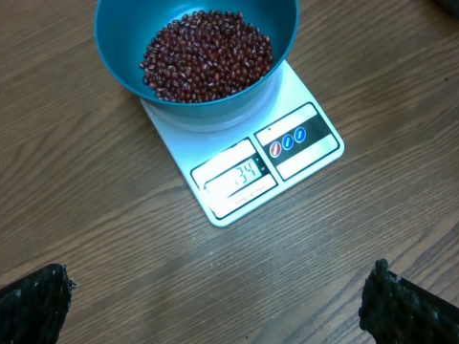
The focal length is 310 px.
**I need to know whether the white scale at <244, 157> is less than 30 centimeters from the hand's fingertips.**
yes

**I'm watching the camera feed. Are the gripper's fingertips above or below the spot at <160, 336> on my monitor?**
above

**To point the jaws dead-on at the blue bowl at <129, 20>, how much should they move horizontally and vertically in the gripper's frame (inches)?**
left: 3.4 inches and up: 2.9 inches

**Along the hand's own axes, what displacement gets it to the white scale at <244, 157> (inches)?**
right: 0.9 inches, down: 1.9 inches and forward: 8.3 inches

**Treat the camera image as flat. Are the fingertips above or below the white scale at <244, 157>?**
below

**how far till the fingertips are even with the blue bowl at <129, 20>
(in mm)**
255 millimeters

